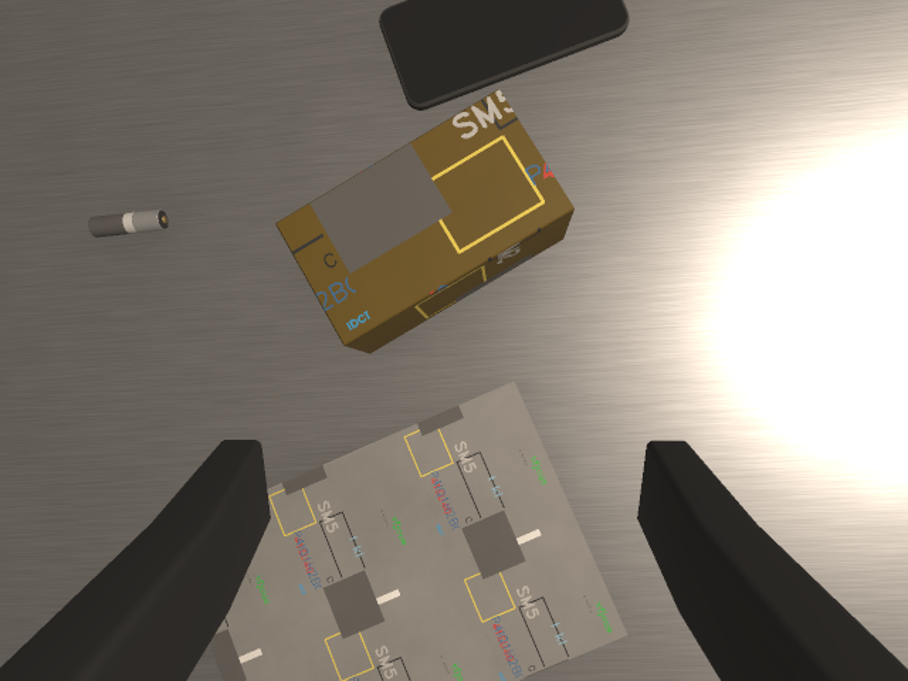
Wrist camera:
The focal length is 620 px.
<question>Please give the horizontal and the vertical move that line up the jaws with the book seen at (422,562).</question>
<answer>Aiming the tool tip at the book seen at (422,562) without moving forward requires 20mm left and 215mm down.</answer>
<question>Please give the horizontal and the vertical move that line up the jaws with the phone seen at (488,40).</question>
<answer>Aiming the tool tip at the phone seen at (488,40) without moving forward requires 23mm right and 96mm up.</answer>
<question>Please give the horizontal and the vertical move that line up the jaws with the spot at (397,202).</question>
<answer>Aiming the tool tip at the spot at (397,202) without moving forward requires 32mm left and 4mm up.</answer>
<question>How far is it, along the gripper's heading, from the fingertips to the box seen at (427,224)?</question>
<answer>The approach-axis offset between the TCP and the box seen at (427,224) is 264mm.</answer>
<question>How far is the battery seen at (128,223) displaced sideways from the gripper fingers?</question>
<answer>To line the gripper up with the battery seen at (128,223), it needs to move 222mm left.</answer>
